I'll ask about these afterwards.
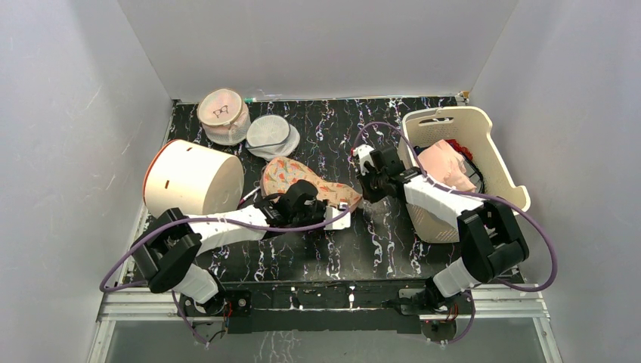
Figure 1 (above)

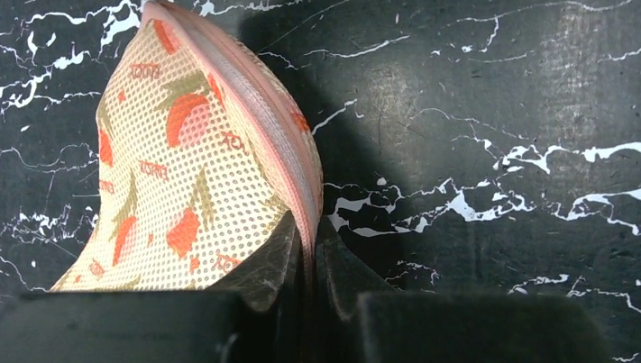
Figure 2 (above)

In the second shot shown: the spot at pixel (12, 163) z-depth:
0.29 metres
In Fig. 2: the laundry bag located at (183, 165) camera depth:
0.17 metres
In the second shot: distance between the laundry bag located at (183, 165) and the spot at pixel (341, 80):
0.09 metres
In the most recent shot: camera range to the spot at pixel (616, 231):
0.16 metres
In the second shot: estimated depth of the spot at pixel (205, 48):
0.15 metres
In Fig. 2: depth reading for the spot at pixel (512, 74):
0.17 metres
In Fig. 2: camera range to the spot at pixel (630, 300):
0.16 metres
